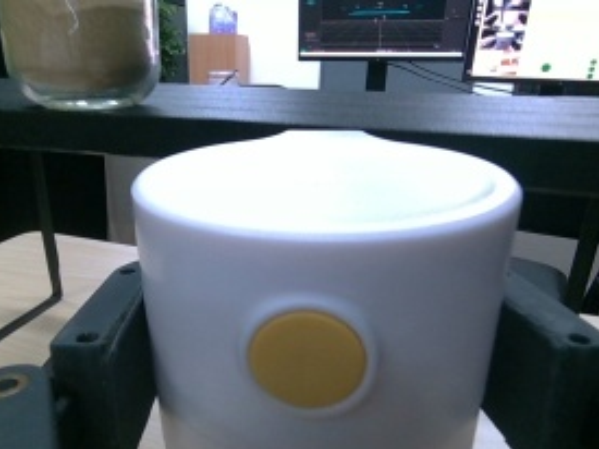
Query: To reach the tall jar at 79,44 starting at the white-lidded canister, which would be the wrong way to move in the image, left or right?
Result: right
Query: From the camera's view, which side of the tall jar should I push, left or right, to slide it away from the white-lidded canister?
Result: right
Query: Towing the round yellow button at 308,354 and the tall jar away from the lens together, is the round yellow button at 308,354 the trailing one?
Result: yes
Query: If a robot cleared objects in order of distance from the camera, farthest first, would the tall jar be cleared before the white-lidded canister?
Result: yes
